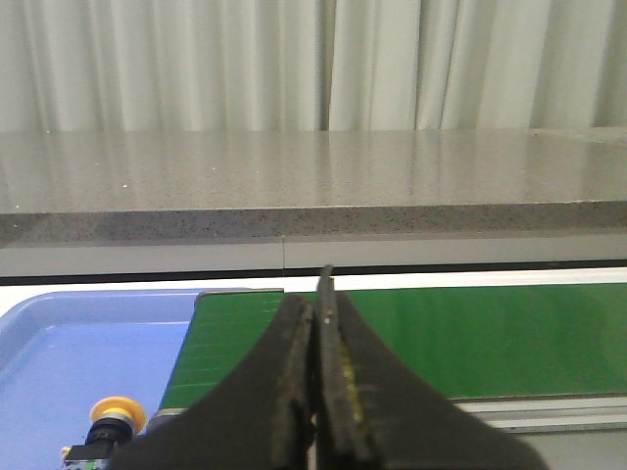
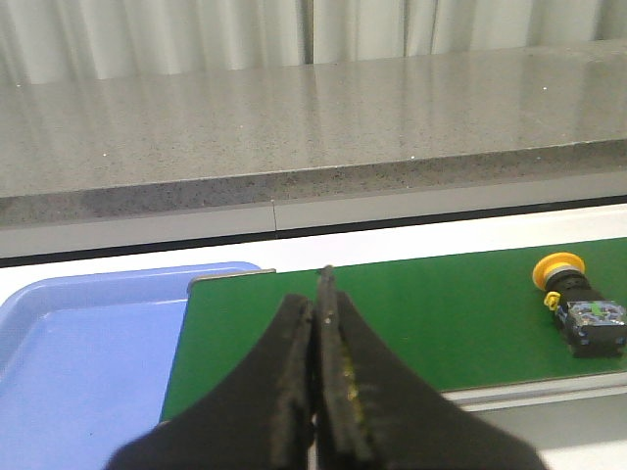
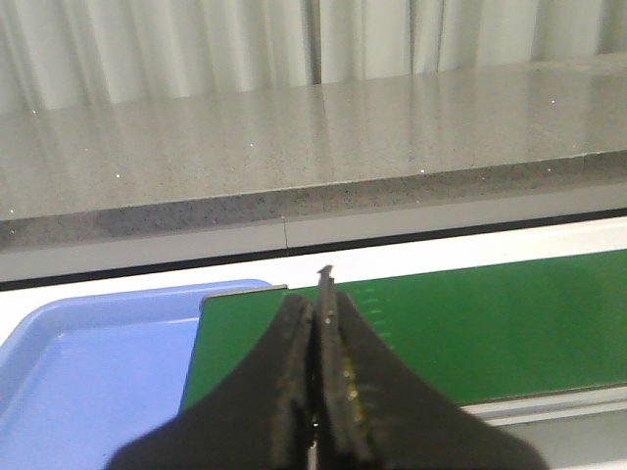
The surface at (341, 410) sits 0.074 meters from the camera.
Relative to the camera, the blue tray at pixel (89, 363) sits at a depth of 0.463 meters.
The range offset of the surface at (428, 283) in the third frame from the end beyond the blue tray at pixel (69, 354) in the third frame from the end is 0.147 meters.
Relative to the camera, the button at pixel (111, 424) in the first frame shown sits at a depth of 0.335 meters.
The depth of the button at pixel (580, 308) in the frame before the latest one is 0.333 meters.
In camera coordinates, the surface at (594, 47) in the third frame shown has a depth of 1.162 meters.
